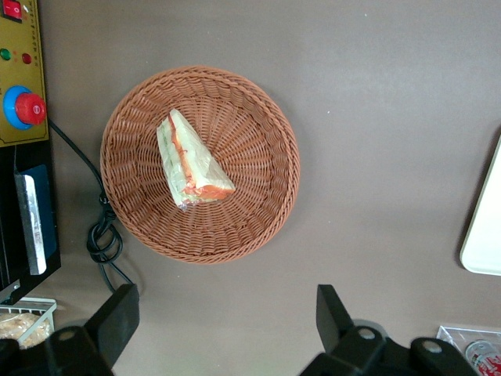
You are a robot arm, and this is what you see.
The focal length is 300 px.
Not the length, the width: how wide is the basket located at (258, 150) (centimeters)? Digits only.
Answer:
28.9
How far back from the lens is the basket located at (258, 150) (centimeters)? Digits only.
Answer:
47.1
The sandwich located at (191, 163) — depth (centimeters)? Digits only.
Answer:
38.7
